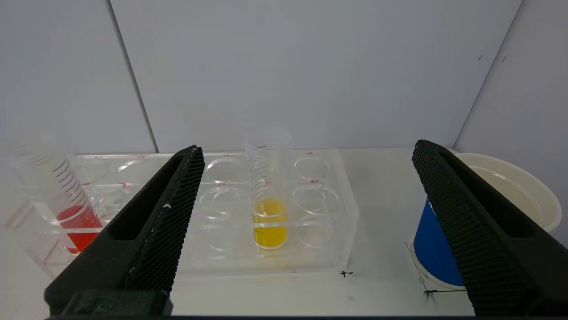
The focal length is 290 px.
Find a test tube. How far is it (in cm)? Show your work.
Position in the image: (265, 171)
Endpoints: (251, 188), (288, 188)
Apparent size = 288 − 251 = 37 px
Physical size ≈ 3.0 cm
Distance = focal length × physical size ÷ apparent size = 290 × 3.0 ÷ 37 = 23.5 cm
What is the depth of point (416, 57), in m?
0.31
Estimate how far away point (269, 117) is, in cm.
34.9
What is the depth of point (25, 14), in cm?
26.3
